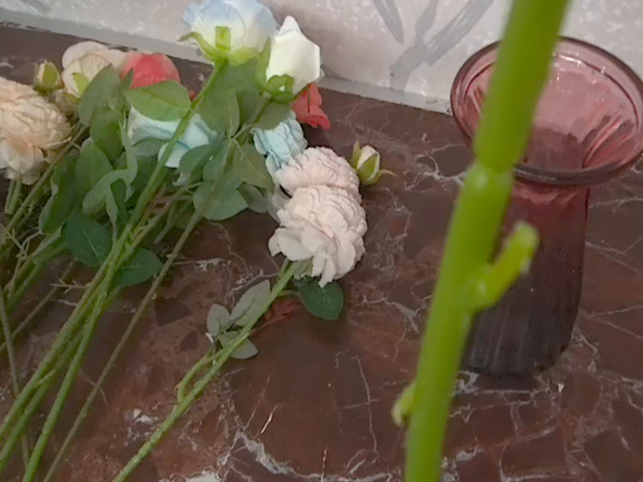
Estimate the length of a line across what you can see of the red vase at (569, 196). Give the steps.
Actual size ≈ 21.0 cm
Edges: (512, 374), (615, 57)
Apparent size = √((615 - 512)² + (374 - 57)²) = 333 px
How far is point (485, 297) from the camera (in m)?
0.068
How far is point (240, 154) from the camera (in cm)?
47.5
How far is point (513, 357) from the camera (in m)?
0.396
